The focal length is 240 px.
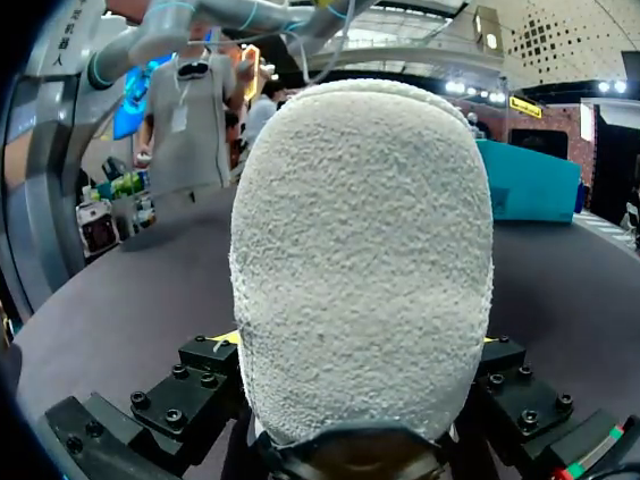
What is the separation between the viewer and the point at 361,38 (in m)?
4.593

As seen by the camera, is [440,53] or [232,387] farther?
[440,53]

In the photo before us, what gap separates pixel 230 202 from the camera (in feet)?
1.795

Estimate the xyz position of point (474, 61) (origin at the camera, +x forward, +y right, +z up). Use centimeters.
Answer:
(389.9, 378.1, 470.3)

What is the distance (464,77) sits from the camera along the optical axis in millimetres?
4247

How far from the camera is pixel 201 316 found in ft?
0.542

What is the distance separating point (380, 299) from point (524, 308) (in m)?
0.179

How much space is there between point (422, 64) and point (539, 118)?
11.200 feet

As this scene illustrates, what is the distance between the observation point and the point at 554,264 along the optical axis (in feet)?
0.602

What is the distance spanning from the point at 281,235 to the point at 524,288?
226mm

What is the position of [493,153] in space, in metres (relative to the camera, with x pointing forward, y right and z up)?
(0.296, 0.277, 0.144)

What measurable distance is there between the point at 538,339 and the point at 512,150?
33.9 centimetres

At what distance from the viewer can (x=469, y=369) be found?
1.93 inches

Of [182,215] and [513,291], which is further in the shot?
[182,215]

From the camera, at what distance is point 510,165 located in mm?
297

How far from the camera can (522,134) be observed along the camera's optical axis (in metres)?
3.873

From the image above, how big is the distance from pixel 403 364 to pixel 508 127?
261.86 inches

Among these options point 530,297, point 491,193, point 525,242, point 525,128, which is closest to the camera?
point 530,297

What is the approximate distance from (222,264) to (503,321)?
0.880 ft

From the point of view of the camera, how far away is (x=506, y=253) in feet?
0.739

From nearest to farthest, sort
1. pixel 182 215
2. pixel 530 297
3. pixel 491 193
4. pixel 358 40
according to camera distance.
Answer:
pixel 530 297, pixel 491 193, pixel 182 215, pixel 358 40

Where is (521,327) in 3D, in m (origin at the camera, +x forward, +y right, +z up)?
(0.119, 0.144, -0.065)
